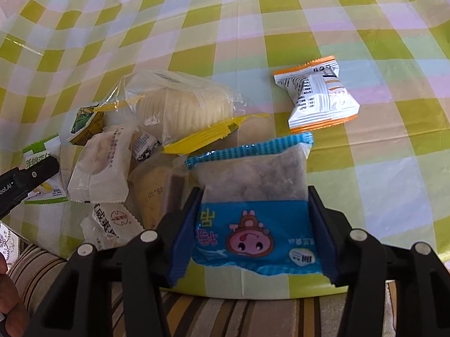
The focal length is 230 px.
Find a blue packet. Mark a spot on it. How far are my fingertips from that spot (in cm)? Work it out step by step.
Where the fingertips would meet: at (256, 199), depth ~ 12.9 cm
Blue packet: at (252, 223), depth ~ 9.7 cm
Forward = object depth - fingertip depth = 9.7 - 12.9 = -3.2 cm
Right of the fingertips ~ -0.2 cm
Down from the fingertips ~ 0.3 cm
Straight-line distance = sqrt(forward**2 + right**2 + down**2) = sqrt((-3.2)**2 + (-0.2)**2 + 0.3**2) = 3.2 cm
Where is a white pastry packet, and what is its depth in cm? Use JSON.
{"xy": [99, 175], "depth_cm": 13.9}
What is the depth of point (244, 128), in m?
0.188
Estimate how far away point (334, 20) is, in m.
0.247
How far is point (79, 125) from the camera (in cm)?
18.4
